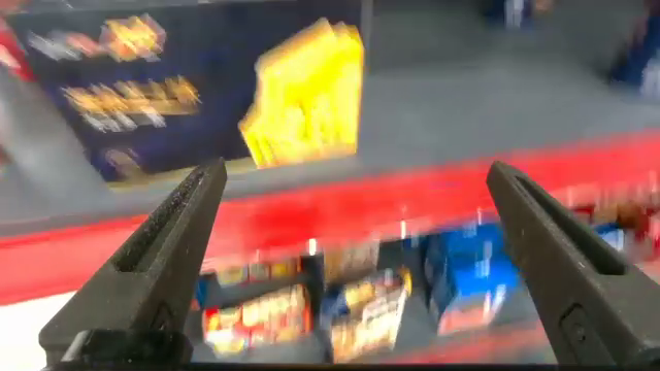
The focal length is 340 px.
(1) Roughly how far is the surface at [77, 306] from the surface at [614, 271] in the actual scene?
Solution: about 12.0 cm
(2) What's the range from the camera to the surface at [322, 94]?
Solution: about 19.2 cm
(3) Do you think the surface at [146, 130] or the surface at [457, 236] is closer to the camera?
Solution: the surface at [146, 130]
